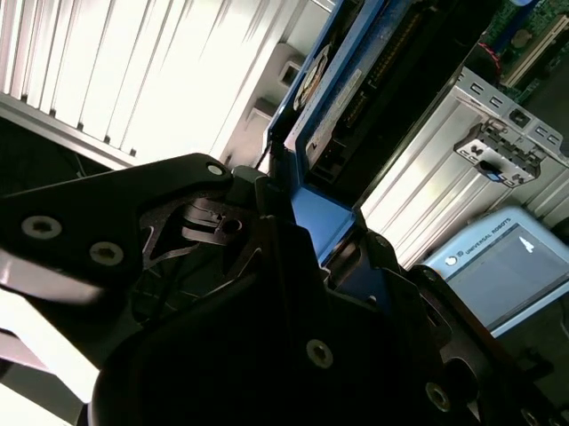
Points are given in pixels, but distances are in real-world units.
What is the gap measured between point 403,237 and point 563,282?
0.270m

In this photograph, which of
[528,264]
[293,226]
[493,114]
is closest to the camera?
[293,226]

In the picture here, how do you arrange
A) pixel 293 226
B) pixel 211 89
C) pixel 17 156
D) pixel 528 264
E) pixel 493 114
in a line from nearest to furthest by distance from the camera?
pixel 293 226 < pixel 493 114 < pixel 211 89 < pixel 528 264 < pixel 17 156

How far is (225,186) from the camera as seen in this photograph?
10.7 centimetres

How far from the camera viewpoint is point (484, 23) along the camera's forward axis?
4.04 inches

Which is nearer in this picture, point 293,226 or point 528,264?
point 293,226

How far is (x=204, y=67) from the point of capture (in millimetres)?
454

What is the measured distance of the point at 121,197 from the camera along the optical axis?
0.081 m

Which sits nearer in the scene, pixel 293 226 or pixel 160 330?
pixel 160 330

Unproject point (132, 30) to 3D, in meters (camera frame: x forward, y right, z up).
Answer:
(0.435, -0.187, 0.226)

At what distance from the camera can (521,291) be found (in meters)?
0.585

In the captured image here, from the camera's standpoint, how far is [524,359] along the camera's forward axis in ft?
6.261

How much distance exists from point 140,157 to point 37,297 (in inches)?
19.54

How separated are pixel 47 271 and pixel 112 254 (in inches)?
0.44

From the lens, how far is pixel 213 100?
1.560 ft

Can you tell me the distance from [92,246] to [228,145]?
446mm

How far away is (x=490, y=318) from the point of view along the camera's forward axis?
24.28 inches

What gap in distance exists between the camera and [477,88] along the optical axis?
0.956 feet

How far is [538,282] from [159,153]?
63.9 cm

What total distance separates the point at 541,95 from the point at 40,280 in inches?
21.04

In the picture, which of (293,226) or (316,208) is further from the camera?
(316,208)

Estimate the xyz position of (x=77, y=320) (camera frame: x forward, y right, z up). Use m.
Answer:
(0.065, -0.038, -0.020)

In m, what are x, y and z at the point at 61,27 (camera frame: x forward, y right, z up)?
(0.436, -0.277, 0.230)
